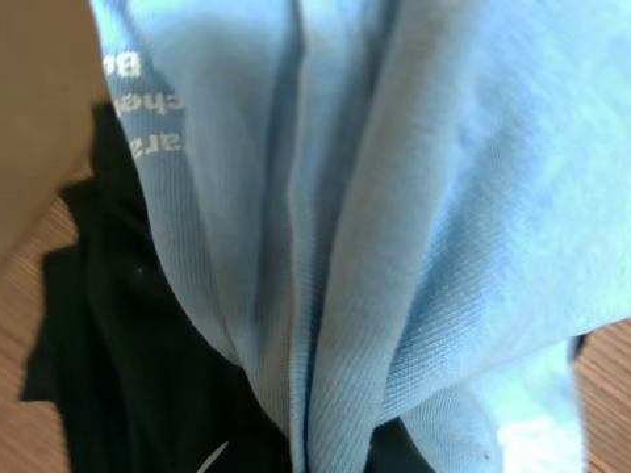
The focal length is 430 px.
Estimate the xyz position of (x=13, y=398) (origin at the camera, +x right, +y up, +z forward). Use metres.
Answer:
(-0.208, -0.112, 0.295)

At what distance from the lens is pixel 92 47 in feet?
1.03

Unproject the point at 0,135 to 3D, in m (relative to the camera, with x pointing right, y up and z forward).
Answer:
(-0.231, 0.074, 0.315)

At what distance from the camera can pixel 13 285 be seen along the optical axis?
0.995 ft

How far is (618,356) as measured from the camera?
0.948 feet

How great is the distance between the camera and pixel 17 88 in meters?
0.32

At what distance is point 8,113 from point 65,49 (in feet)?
0.21

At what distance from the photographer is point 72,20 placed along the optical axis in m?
0.32

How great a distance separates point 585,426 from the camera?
0.937ft

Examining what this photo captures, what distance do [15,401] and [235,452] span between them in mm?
318

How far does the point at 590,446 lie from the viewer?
0.930 ft

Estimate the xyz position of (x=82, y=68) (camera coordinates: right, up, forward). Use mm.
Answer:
(-171, 123, 314)

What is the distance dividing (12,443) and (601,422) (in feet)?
1.32

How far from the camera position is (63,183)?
0.31 metres

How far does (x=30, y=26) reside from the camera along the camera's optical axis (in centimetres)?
32.1

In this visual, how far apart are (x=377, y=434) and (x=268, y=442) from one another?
0.02m
